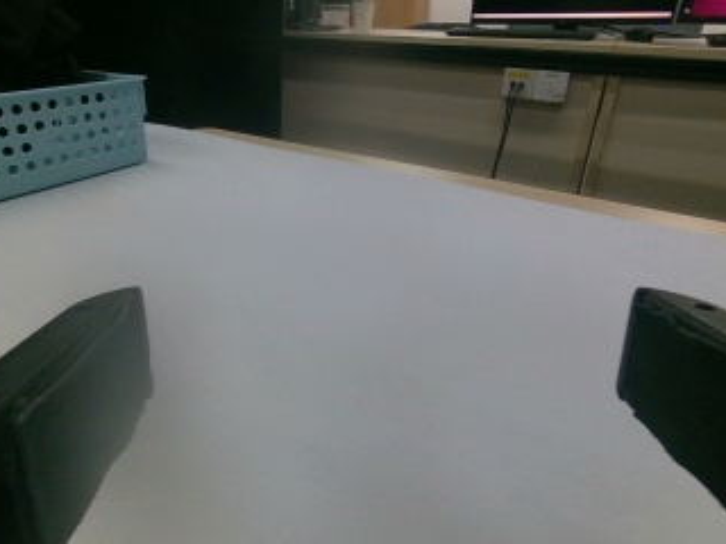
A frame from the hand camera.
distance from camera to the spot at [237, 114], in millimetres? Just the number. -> 1318
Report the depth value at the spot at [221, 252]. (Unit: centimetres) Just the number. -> 32.3
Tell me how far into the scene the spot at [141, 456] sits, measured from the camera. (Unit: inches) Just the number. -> 7.0
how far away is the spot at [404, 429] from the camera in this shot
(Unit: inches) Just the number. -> 7.7
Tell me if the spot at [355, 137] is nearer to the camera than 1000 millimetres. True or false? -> False.
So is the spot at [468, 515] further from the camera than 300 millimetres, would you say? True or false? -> False.
